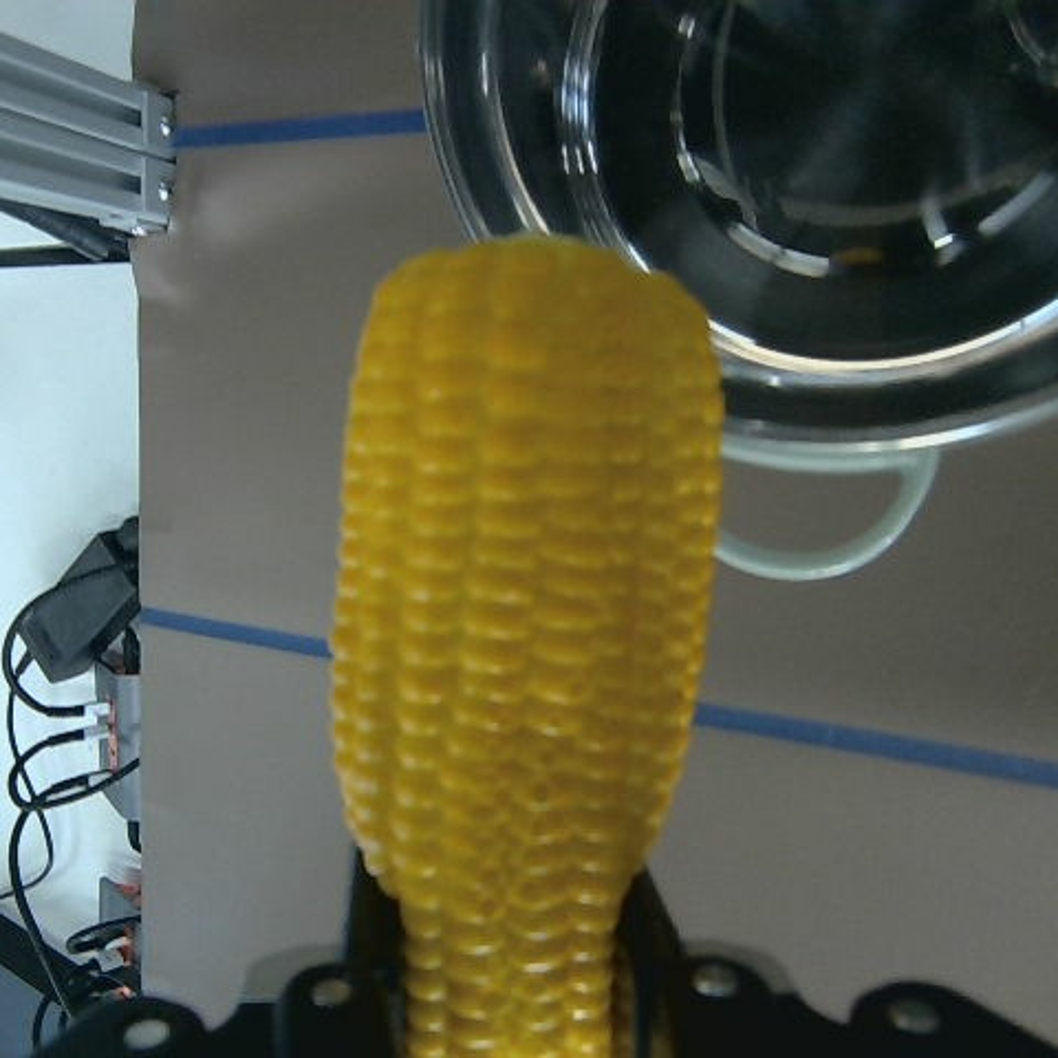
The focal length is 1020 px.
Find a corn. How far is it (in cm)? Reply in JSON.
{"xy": [530, 474], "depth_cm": 12.2}
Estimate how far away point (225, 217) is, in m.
0.490
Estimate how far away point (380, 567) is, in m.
0.130
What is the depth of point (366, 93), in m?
0.450
